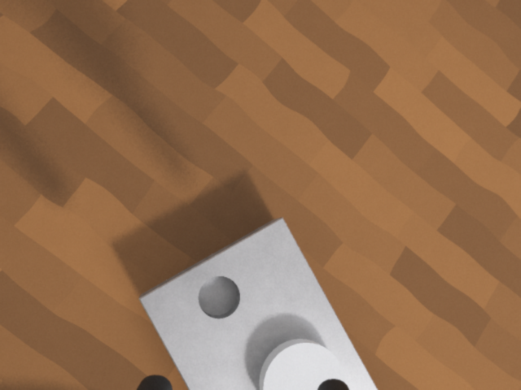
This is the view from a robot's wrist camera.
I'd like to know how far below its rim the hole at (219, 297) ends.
roughly 1.0 cm

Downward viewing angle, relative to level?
roughly 77°

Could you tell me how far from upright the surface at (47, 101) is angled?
roughly 90°

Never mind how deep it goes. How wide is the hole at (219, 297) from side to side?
roughly 1.7 cm

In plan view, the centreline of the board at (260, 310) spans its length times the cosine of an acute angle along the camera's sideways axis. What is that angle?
roughly 61°

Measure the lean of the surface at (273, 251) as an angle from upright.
roughly 90°

